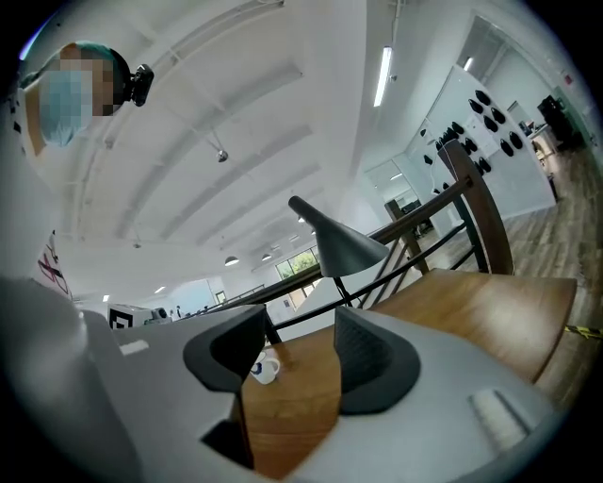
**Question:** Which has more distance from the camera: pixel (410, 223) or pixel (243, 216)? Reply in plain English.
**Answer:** Of pixel (243, 216) and pixel (410, 223), the more distant from the viewpoint is pixel (243, 216).

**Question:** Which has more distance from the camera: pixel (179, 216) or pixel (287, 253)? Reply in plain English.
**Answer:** Of pixel (287, 253) and pixel (179, 216), the more distant from the viewpoint is pixel (287, 253).

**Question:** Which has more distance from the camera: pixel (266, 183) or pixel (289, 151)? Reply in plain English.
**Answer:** Of pixel (289, 151) and pixel (266, 183), the more distant from the viewpoint is pixel (266, 183).

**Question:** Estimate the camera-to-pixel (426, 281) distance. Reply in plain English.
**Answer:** The camera is separated from pixel (426, 281) by 0.53 m.

